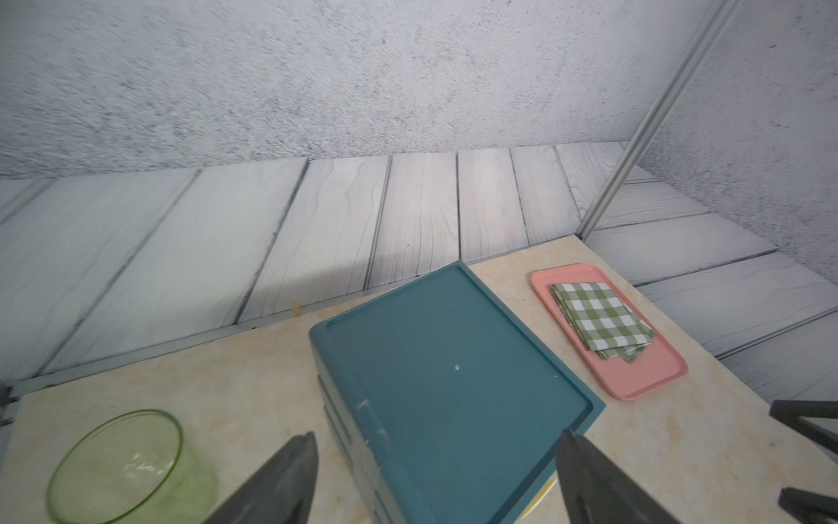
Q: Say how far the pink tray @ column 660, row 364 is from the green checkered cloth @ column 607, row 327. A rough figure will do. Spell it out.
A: Eleven centimetres
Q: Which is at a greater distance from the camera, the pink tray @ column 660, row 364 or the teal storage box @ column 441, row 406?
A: The pink tray
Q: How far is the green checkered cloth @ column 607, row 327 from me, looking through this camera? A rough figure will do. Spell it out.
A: Sixty-one centimetres
